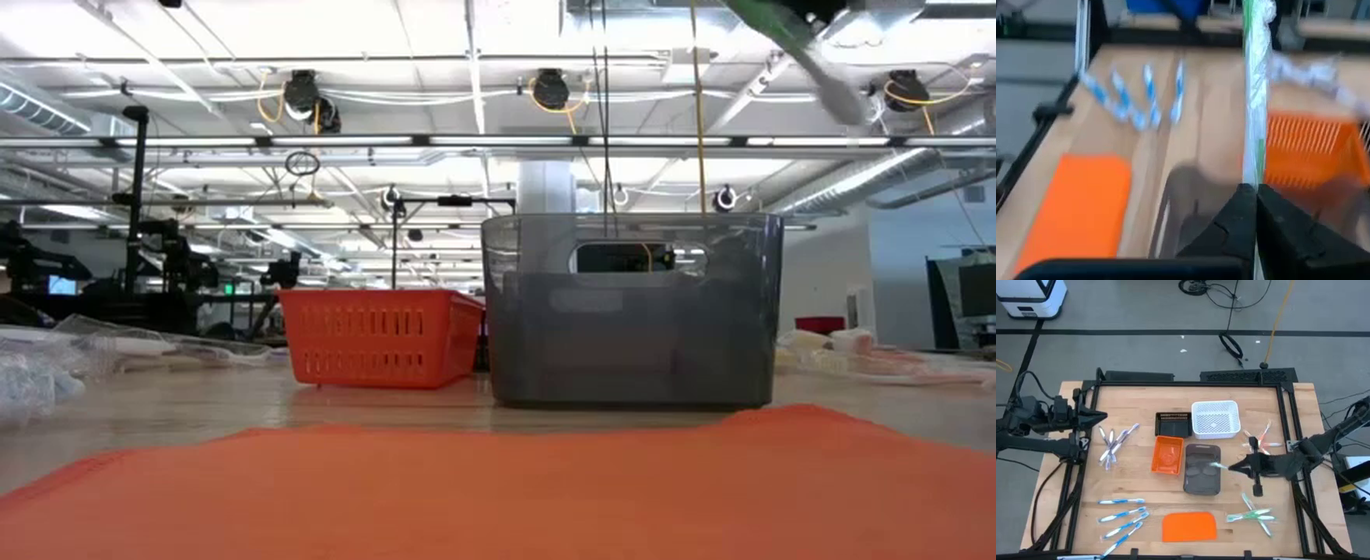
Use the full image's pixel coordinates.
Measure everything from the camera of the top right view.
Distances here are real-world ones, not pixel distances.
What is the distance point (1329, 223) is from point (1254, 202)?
0.287 metres

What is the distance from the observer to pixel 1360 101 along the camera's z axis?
20.08 inches

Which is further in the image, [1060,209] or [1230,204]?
[1060,209]

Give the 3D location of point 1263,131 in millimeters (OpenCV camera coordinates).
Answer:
(30, -3, 111)

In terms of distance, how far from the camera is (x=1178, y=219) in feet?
1.128

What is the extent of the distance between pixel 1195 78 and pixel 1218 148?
0.624 feet

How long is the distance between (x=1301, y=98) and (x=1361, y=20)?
232.8cm

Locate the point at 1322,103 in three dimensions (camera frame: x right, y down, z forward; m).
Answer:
(0.250, -0.066, 0.513)

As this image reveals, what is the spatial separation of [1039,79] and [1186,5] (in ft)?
3.514

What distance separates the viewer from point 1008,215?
0.374m

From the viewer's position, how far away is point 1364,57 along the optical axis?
62.7 cm

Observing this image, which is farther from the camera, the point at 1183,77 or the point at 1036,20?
the point at 1036,20

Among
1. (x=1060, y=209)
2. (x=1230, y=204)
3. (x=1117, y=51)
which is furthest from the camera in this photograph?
(x=1117, y=51)

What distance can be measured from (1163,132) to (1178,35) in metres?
0.294

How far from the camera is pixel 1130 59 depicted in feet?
2.085

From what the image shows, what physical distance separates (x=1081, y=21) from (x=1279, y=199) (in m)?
0.615

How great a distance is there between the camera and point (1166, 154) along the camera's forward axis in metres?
0.436

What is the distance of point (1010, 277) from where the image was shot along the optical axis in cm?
32.0

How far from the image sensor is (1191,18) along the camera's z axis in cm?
62.6

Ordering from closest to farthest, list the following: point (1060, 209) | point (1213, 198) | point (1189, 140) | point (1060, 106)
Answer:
1. point (1213, 198)
2. point (1060, 209)
3. point (1189, 140)
4. point (1060, 106)

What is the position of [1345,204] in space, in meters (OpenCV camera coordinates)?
(0.168, 0.067, 0.294)

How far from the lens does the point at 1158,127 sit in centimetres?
47.9

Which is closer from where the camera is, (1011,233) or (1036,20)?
(1011,233)
